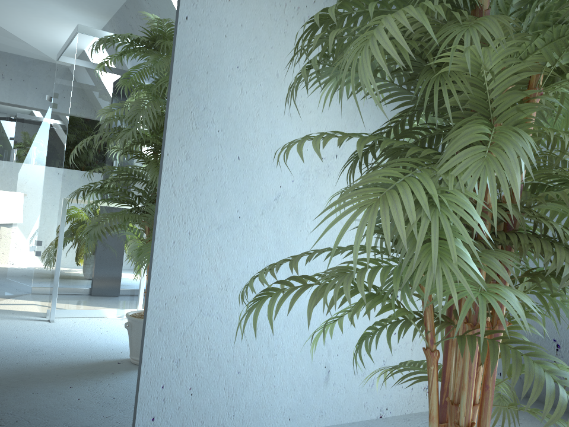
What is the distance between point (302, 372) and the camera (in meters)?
2.19

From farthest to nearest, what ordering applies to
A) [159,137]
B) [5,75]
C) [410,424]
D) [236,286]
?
[410,424], [236,286], [159,137], [5,75]

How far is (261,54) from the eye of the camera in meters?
2.02

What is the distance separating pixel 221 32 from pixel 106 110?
514mm

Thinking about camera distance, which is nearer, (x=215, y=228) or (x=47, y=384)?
(x=47, y=384)

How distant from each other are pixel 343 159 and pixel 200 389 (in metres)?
1.09

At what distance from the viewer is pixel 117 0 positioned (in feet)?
5.77

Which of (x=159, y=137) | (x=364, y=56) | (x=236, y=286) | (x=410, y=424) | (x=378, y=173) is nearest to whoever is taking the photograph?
(x=364, y=56)

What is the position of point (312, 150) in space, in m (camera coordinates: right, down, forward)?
(0.12, -0.26, 2.17)

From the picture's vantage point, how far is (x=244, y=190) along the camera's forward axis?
79.2 inches

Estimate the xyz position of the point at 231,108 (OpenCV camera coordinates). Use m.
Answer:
(-0.20, -0.39, 1.97)

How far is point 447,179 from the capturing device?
0.84 metres

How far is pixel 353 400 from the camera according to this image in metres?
2.33

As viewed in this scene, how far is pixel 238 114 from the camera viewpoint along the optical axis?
1.99 m

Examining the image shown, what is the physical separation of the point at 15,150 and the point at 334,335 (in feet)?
4.64

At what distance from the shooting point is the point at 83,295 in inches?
68.6

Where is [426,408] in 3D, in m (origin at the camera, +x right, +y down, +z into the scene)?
(0.70, 0.95, 2.57)

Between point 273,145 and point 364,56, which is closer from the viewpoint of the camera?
point 364,56

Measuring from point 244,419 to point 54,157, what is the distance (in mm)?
1194

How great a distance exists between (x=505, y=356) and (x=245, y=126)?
4.37 feet

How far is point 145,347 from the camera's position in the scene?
184 centimetres

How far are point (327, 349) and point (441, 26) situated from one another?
158 cm

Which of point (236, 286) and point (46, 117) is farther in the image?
point (236, 286)
